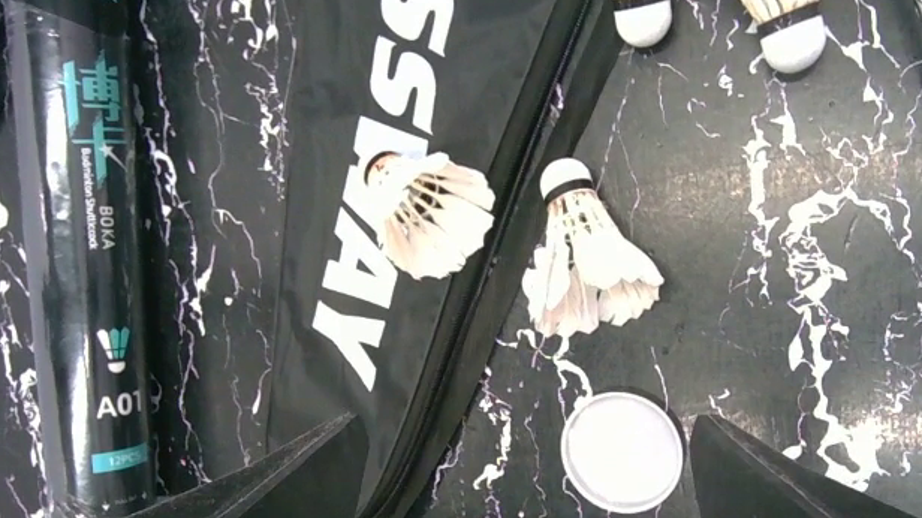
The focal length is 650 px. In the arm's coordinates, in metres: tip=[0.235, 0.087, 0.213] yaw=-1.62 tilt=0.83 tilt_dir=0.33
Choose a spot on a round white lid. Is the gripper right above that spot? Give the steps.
Round white lid: at (623, 439)
Going straight down, the gripper lands at: (678, 346)
Error right in the picture ≈ -0.027 m
Error up in the picture ≈ -0.052 m
Picture right, in the arm's axes = (cos(yaw), sin(yaw)) = (cos(-1.62), sin(-1.62)) = (-0.049, -0.999)
Picture up, in the arm's axes = (-sin(yaw), cos(yaw)) = (0.999, -0.049)
Move = error right · picture right + error up · picture up = -0.027 · (-0.049, -0.999) + (-0.052) · (0.999, -0.049) = (-0.051, 0.030) m
Target = tip + move = (0.235, 0.087) + (-0.051, 0.030) = (0.184, 0.117) m
Distance to move = √((-0.051)² + 0.030²) = 0.059 m
Lined up (within 0.02 m)? 0.059 ≥ 0.02, so no
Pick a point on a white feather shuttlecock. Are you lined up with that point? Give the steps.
White feather shuttlecock: at (650, 27)
Going straight down, the gripper lands at: (678, 346)
Error right in the picture ≈ -0.013 m
Error up in the picture ≈ 0.152 m
Picture right, in the arm's axes = (cos(yaw), sin(yaw)) = (cos(-1.62), sin(-1.62)) = (-0.049, -0.999)
Picture up, in the arm's axes = (-sin(yaw), cos(yaw)) = (0.999, -0.049)
Move = error right · picture right + error up · picture up = -0.013 · (-0.049, -0.999) + 0.152 · (0.999, -0.049) = (0.152, 0.006) m
Target = tip + move = (0.235, 0.087) + (0.152, 0.006) = (0.387, 0.093) m
Distance to move = √(0.152² + 0.006²) = 0.152 m
Lined up (within 0.02 m)? 0.152 ≥ 0.02, so no
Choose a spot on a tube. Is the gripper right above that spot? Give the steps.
Tube: at (63, 12)
Going straight down, the gripper lands at: (678, 346)
Error right in the picture ≈ -0.370 m
Error up in the picture ≈ 0.195 m
Picture right, in the arm's axes = (cos(yaw), sin(yaw)) = (cos(-1.62), sin(-1.62)) = (-0.049, -0.999)
Picture up, in the arm's axes = (-sin(yaw), cos(yaw)) = (0.999, -0.049)
Move = error right · picture right + error up · picture up = -0.370 · (-0.049, -0.999) + 0.195 · (0.999, -0.049) = (0.213, 0.360) m
Target = tip + move = (0.235, 0.087) + (0.213, 0.360) = (0.448, 0.447) m
Distance to move = √(0.213² + 0.360²) = 0.418 m
Lined up (within 0.02 m)? 0.418 ≥ 0.02, so no
